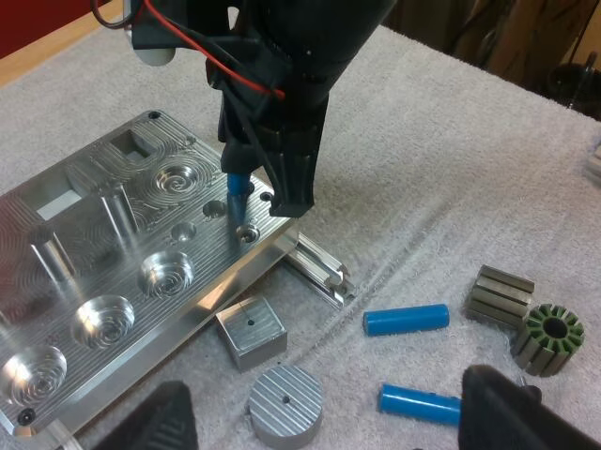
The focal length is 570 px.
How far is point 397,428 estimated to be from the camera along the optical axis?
0.402 m

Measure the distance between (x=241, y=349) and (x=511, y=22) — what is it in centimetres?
119.0

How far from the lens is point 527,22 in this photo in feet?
4.514

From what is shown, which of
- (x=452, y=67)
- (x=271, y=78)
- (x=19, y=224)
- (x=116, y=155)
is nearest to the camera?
(x=271, y=78)

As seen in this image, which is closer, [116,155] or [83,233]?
[83,233]

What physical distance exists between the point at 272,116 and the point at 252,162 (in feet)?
0.241

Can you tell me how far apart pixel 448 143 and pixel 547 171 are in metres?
0.097

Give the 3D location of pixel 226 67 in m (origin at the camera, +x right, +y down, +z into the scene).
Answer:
(-0.042, -0.084, 0.286)

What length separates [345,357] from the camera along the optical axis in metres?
0.434

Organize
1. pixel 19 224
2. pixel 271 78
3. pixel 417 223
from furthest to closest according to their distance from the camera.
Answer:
pixel 417 223 → pixel 19 224 → pixel 271 78

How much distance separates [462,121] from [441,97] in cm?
4.1

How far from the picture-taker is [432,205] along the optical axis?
529 millimetres

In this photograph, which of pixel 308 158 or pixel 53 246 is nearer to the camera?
pixel 308 158

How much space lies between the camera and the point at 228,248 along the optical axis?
424 millimetres

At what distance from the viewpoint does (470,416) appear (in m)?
0.099

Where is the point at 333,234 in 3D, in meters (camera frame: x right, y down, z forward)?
(0.019, -0.001, 0.507)

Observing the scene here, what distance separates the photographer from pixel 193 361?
43.0 cm

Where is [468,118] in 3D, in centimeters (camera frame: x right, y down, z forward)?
(16.4, -12.4, 60.4)

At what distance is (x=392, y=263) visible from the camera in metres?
0.488

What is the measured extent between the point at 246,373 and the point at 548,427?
0.364 metres

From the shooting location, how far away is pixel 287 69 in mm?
277

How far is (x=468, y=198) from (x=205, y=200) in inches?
9.64

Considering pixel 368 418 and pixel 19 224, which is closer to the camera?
pixel 368 418
